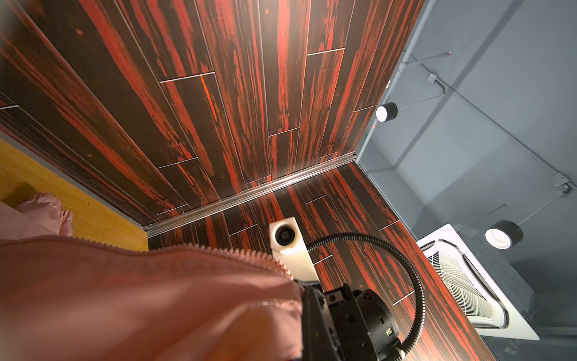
The spot at column 391, row 338: less than 400mm from camera? Answer yes or no.
Yes
How far off is the spot at column 238, row 149 from whoever took this picture?
651mm
I want to know how far the spot at column 233, row 185 is from the camera.
798mm
Along the viewing direction, how far away is the spot at column 469, row 340?
675mm
